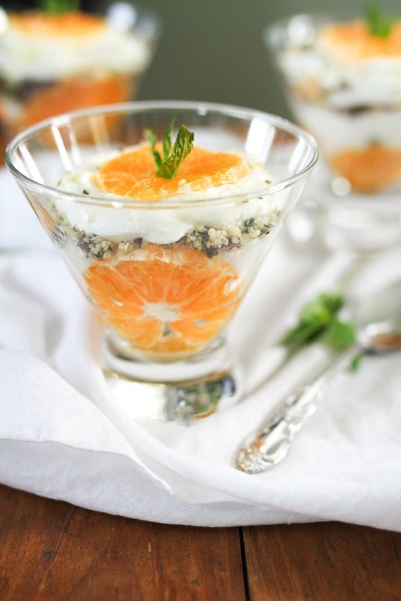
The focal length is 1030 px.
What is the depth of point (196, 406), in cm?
35.7
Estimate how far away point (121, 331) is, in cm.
36.0
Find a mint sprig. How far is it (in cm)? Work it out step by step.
Position in the image: (322, 326)
Edges: (289, 330), (354, 326)
Size in pixels = √((354 - 289)² + (330 - 326)²) = 65 px
Actual size ≈ 2.5 cm
Distance = focal length · actual size / size in pixels = 1030 · 2.5 / 65 = 39.6 cm
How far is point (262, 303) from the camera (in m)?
0.422
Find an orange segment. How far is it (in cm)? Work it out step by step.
Position in the image: (156, 188)
Edges: (95, 179), (249, 167)
Size in pixels = √((249 - 95)² + (179 - 167)²) = 154 px
Actual size ≈ 5.0 cm
Distance = focal length · actual size / size in pixels = 1030 · 5.0 / 154 = 33.4 cm
